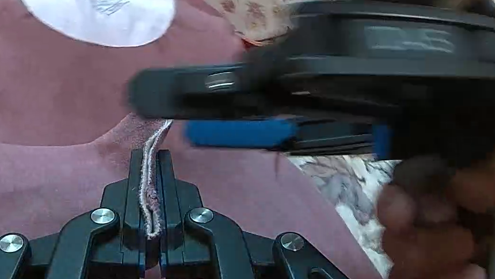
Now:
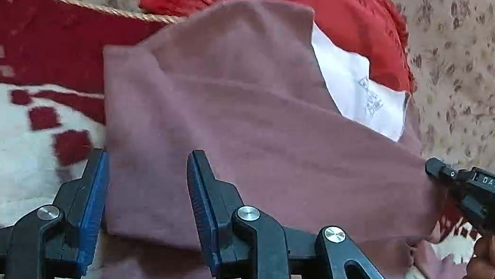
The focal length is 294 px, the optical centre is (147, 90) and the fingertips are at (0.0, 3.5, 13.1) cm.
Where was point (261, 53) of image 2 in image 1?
out of view
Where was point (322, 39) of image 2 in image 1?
out of view
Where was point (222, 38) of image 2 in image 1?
out of view
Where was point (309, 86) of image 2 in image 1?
[15, 22]
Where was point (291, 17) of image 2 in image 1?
out of view
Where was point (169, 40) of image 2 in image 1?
out of view
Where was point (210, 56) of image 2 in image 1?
out of view
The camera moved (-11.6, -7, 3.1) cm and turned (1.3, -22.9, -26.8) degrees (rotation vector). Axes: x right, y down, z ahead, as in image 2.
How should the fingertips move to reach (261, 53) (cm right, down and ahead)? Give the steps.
Same point in image 1: out of view, so can't triangulate
Depth by eye ≈ 21.7 cm
Right of the camera ≈ 9.0 cm
Down from the camera ≈ -2.9 cm
From the fingertips = (right, down, depth) - fingertips = (9.0, -2.9, 21.7) - (0.0, 3.5, 13.1) = (9.0, -6.4, 8.6) cm
Is that point where the fingertips would close? no
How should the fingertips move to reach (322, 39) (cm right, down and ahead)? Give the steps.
Same point in image 1: out of view, so can't triangulate
Depth by eye ≈ 24.1 cm
Right of the camera ≈ 16.7 cm
Down from the camera ≈ -4.9 cm
From the fingertips = (right, down, depth) - fingertips = (16.7, -4.9, 24.1) - (0.0, 3.5, 13.1) = (16.7, -8.4, 11.0) cm
Is that point where the fingertips would close? no
